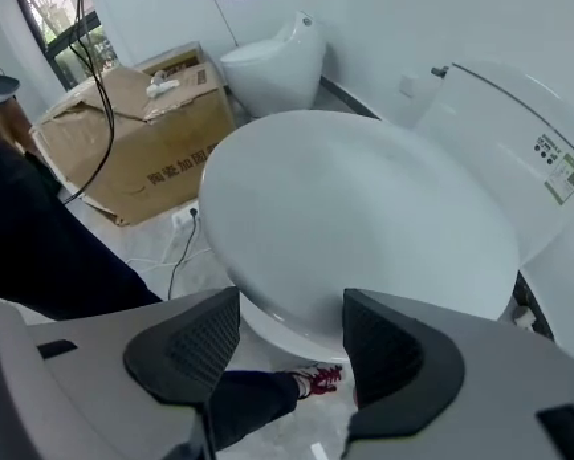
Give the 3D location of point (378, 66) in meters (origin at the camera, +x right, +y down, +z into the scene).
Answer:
(0.461, -0.793, 0.730)

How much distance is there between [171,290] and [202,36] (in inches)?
66.93

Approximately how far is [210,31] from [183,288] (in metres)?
1.711

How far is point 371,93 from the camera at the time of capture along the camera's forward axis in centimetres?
88.2

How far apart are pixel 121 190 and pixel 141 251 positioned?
0.970 feet

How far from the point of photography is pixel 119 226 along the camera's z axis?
2.994ft

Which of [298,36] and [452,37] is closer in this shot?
[452,37]

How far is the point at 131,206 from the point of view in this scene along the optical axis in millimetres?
821

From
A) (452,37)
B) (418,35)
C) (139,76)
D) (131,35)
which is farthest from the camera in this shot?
(131,35)

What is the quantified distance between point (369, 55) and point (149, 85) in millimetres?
1147

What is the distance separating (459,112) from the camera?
286 millimetres

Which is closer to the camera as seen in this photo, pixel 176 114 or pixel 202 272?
pixel 176 114

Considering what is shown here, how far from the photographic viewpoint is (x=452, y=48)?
1.204 feet

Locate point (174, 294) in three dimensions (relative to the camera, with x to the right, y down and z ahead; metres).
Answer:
(-0.434, 0.264, 0.727)

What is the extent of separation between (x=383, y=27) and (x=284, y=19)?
95.6cm

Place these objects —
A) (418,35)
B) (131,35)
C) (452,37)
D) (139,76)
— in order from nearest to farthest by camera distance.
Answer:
(452,37) → (418,35) → (139,76) → (131,35)

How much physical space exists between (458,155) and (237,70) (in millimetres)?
1127

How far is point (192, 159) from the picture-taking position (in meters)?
0.760

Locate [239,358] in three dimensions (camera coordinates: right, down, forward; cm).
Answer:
(-15.4, 42.3, 61.1)

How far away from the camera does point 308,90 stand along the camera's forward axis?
1.039 meters

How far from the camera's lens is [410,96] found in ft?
2.159

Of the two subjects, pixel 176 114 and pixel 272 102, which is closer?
pixel 176 114

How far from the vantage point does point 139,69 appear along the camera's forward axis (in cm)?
79.9
